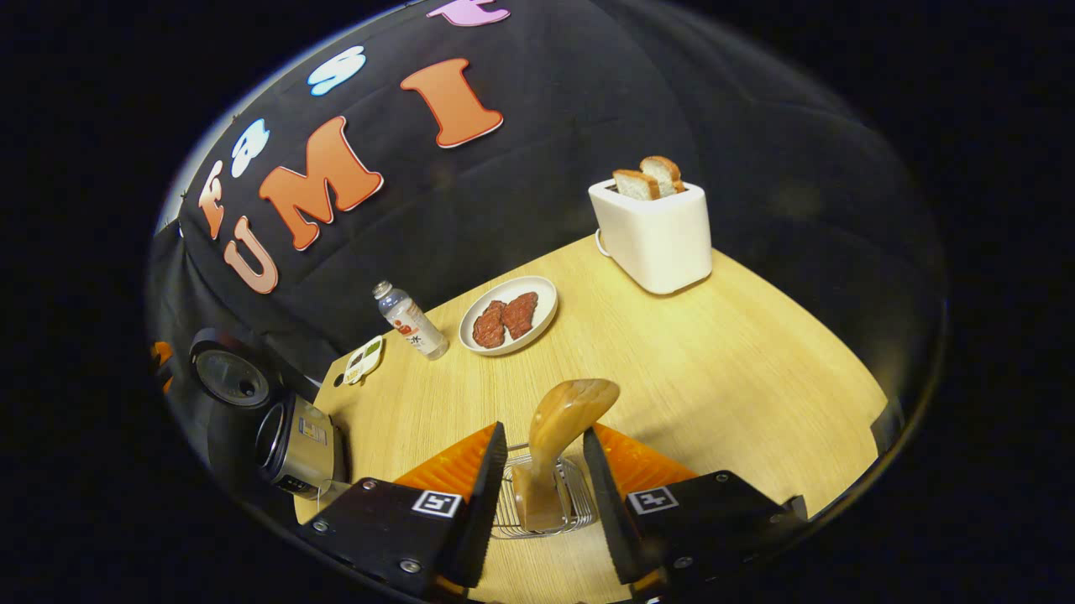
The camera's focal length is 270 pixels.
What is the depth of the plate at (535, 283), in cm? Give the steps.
Physical size ≈ 20.2 cm
Edges: (466, 347), (554, 285)
Size in pixels = √((554 - 466)² + (347 - 285)²) = 108 px
Distance from the camera = focal length · physical size / size in pixels = 270 · 20.2 / 108 = 50.5 cm
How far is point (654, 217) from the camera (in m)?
0.287
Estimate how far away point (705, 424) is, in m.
0.205
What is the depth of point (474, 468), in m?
0.095
